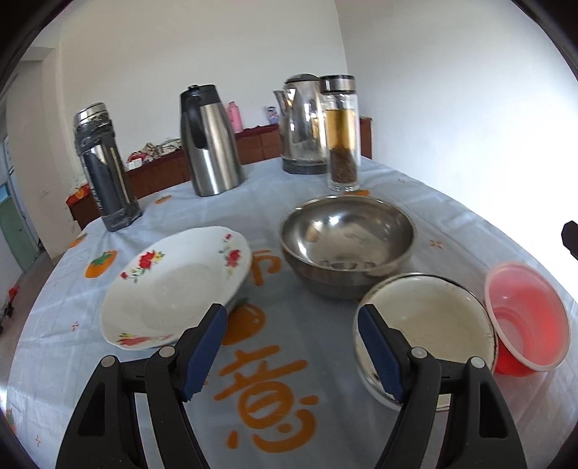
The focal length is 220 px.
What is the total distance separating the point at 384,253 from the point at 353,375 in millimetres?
115

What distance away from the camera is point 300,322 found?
0.190m

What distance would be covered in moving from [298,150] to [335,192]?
0.554 ft

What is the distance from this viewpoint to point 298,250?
0.213 meters

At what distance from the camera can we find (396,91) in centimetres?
146.8

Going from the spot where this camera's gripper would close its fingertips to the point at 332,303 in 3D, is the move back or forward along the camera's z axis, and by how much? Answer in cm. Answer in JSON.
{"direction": "forward", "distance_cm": 7.1}

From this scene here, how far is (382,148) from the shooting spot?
6.724 feet

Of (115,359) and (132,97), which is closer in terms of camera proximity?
(115,359)

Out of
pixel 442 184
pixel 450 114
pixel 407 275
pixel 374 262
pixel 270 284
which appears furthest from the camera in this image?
pixel 442 184

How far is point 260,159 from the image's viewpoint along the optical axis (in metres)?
2.071

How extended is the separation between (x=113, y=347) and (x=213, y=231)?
0.192 metres

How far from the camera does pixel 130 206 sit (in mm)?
435

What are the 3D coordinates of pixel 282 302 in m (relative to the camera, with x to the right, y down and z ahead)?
(-0.009, 0.052, 0.210)

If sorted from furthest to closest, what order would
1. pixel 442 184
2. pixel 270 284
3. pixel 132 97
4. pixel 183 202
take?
pixel 132 97
pixel 442 184
pixel 183 202
pixel 270 284

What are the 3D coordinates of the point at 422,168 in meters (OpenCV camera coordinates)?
(1.134, -0.693, 1.591)

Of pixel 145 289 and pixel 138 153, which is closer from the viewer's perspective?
pixel 145 289

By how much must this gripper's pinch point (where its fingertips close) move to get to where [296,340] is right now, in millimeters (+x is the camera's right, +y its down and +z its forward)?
(4, 42, 45)

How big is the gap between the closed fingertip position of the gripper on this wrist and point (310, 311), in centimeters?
7.3

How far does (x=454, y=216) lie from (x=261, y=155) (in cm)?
203.6

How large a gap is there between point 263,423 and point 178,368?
98 mm

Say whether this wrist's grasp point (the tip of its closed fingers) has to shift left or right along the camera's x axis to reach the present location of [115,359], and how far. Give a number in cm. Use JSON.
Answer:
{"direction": "left", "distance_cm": 7.1}

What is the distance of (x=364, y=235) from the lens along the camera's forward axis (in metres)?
0.221

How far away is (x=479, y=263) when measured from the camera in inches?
8.02

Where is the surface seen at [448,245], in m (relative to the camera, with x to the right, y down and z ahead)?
(0.209, -0.005, 0.241)

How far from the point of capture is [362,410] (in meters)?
0.118

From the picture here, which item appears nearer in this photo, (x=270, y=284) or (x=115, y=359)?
(x=115, y=359)

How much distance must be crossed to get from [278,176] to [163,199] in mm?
332
